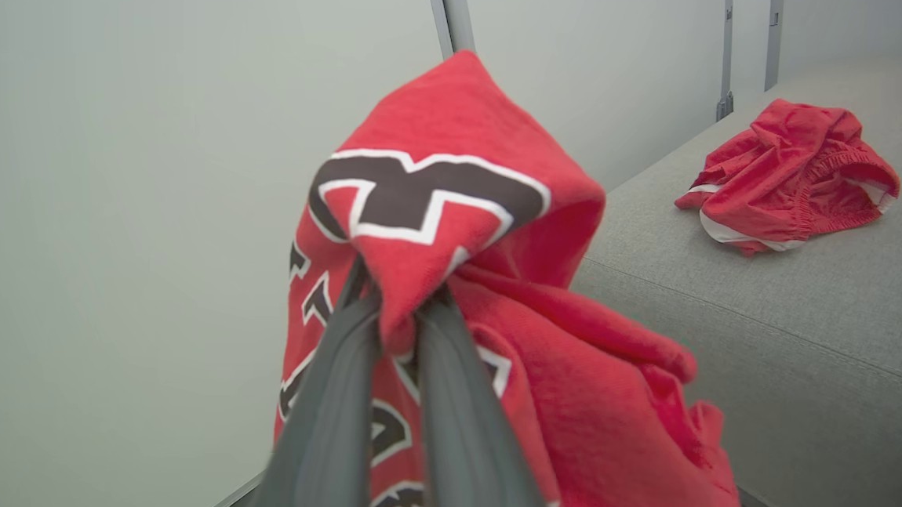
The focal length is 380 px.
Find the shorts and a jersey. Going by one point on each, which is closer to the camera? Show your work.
Shorts: pixel (790, 175), depth ≈ 39.7 cm
Jersey: pixel (452, 209), depth ≈ 8.5 cm
Compare the depths: 8.5 < 39.7
Closer: jersey
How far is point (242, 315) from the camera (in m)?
0.608
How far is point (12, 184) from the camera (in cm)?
42.3
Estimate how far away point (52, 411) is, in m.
0.497
